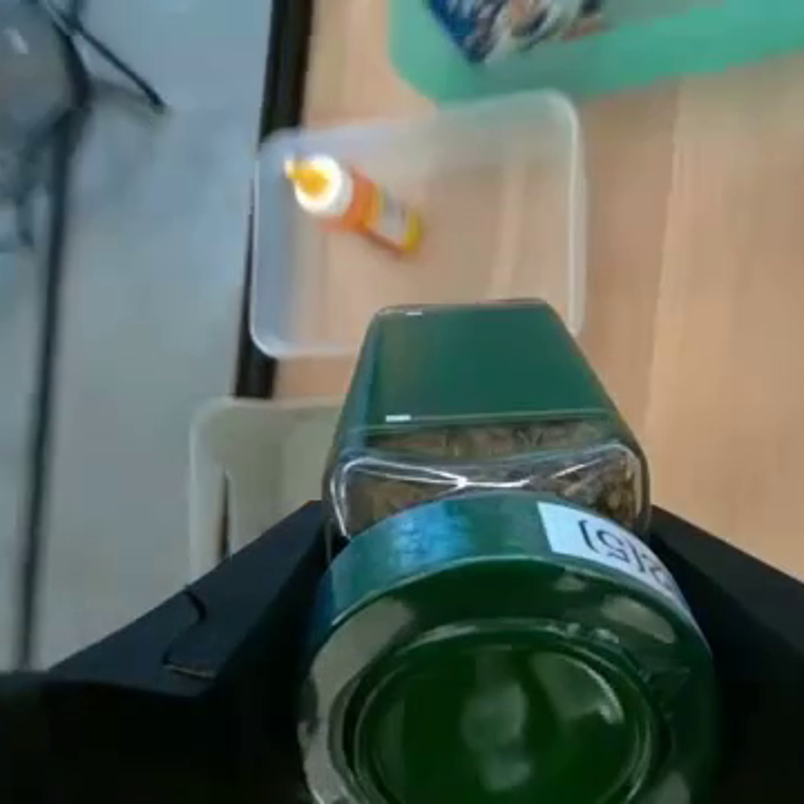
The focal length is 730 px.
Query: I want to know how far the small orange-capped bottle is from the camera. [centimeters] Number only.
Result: 36.3
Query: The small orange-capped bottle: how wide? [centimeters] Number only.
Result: 3.0
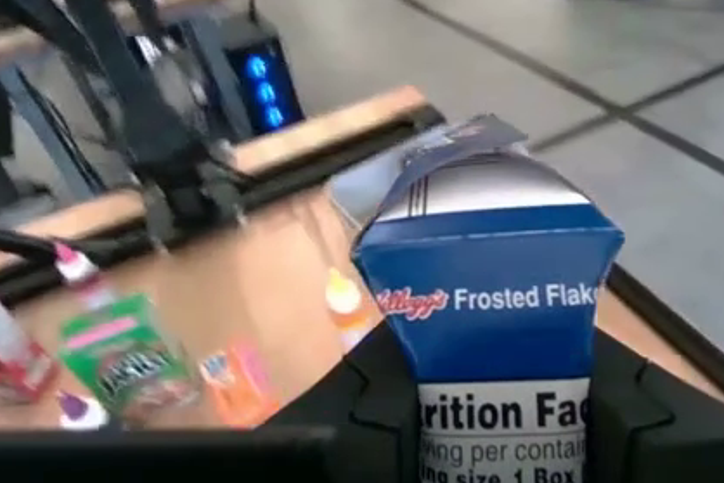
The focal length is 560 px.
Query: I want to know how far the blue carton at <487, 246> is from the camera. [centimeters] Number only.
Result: 7.3
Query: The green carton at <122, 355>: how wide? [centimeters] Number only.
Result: 7.7
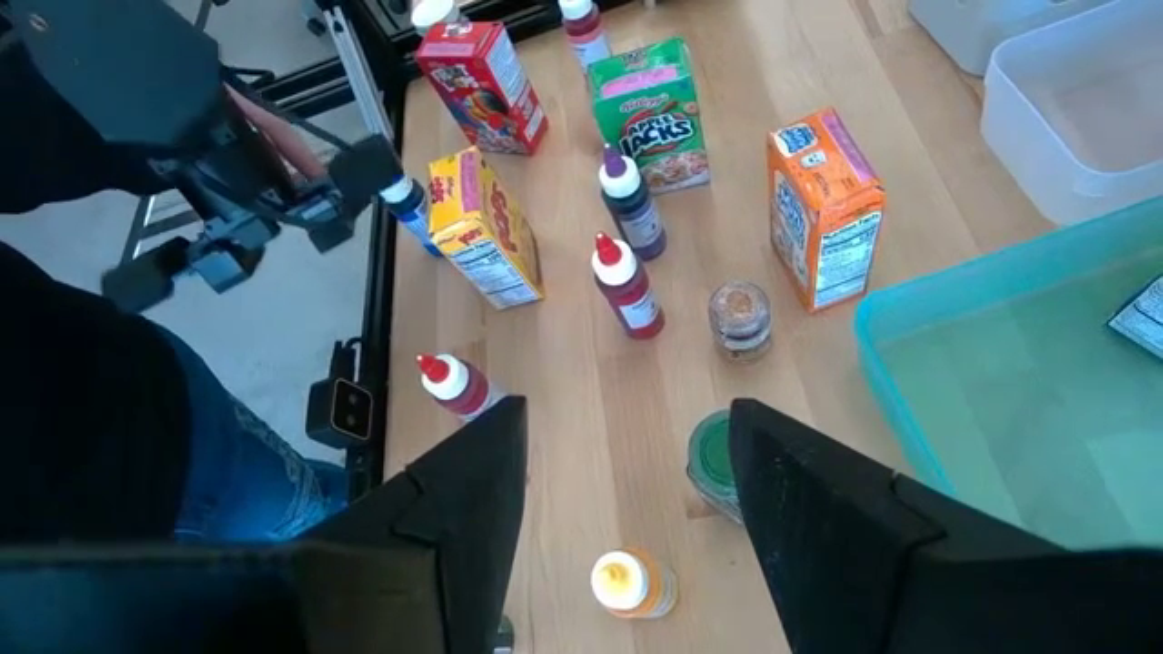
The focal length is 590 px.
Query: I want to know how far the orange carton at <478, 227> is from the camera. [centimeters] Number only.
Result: 40.7
